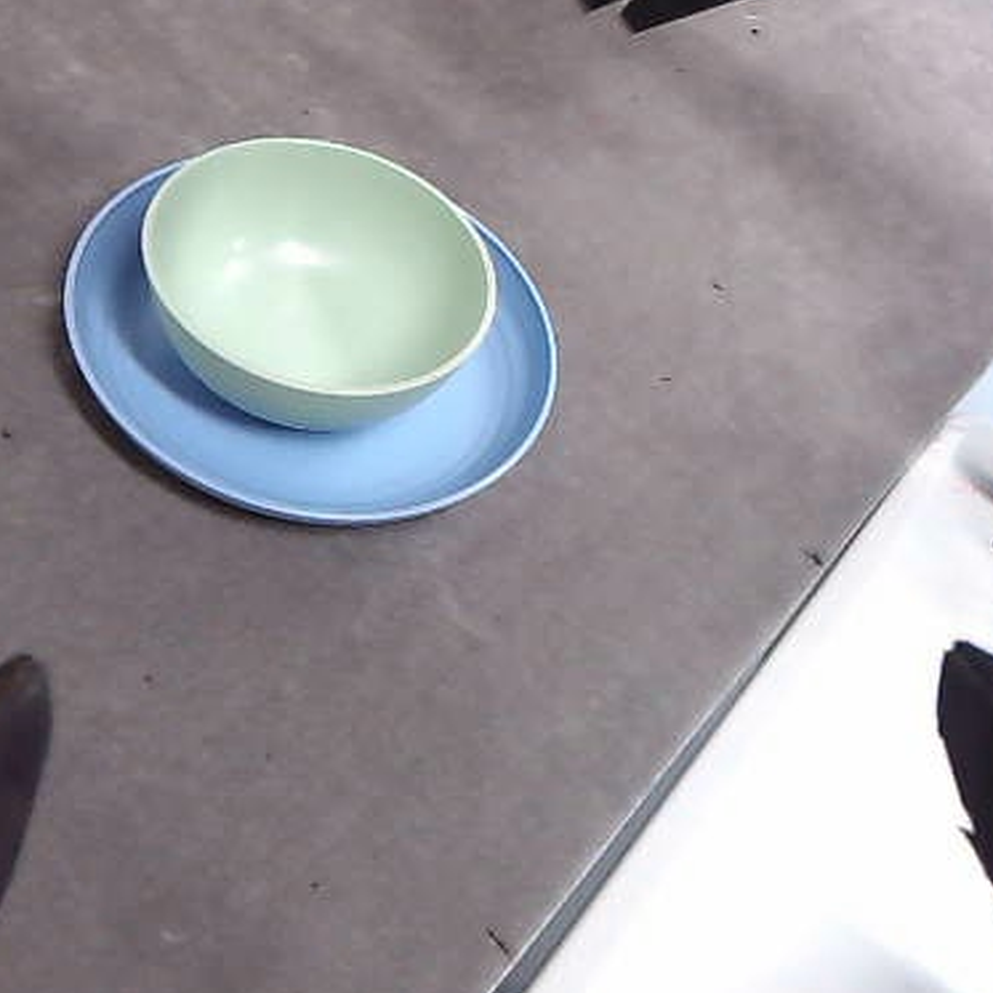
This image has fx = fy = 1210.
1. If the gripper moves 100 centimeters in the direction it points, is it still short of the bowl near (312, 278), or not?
no
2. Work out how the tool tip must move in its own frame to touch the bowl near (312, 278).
8.2 centimeters left / 6.6 centimeters down / 40.3 centimeters forward
